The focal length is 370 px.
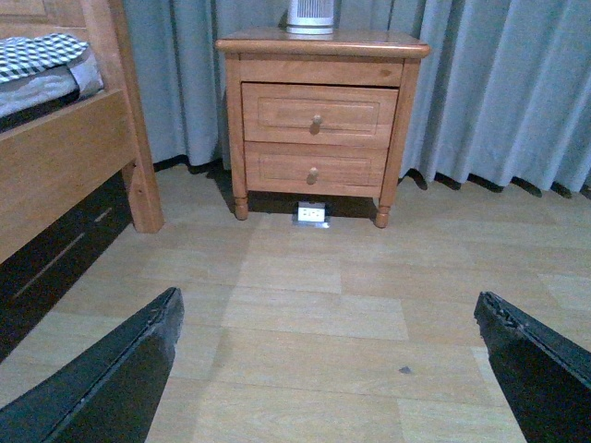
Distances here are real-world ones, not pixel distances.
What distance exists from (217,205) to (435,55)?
2.616 ft

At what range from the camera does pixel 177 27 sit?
102.2 cm

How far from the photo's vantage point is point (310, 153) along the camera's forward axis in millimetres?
944

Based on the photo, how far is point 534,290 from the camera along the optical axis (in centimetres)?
87.7

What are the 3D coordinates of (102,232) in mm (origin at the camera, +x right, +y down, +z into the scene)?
(-548, 15, 1046)

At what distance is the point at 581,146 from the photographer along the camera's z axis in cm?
114.8

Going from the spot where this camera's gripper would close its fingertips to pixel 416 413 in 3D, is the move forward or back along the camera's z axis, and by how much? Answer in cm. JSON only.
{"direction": "forward", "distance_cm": 50.5}

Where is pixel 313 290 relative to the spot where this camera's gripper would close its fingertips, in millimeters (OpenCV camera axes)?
(34, 128, 765)

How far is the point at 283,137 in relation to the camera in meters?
0.93

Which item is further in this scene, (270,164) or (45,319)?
(270,164)

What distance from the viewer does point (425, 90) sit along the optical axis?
1122mm

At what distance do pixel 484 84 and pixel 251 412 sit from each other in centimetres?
105.1

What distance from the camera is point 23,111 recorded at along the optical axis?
61.7cm

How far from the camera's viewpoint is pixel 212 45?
108.0 cm

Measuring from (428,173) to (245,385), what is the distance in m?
0.94

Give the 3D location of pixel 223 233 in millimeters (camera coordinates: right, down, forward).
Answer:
(-207, 20, 1058)

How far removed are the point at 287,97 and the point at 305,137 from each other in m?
0.10

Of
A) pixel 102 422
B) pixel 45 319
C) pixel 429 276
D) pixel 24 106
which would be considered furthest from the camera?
pixel 429 276

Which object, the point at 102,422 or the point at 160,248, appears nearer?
the point at 102,422

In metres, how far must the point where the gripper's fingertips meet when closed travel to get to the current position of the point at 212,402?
0.60

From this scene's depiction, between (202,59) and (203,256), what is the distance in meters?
0.58

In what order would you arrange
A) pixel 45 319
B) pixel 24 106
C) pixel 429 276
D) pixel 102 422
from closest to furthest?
pixel 102 422
pixel 24 106
pixel 45 319
pixel 429 276

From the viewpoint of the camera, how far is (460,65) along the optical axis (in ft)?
3.46

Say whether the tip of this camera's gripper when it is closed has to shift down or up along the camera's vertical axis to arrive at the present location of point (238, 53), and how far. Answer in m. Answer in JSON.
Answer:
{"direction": "up", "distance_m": 0.415}

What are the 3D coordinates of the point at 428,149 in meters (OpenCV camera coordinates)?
(0.442, -0.259, 1.222)

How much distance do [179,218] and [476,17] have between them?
39.82 inches

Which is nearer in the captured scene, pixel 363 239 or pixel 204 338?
pixel 204 338
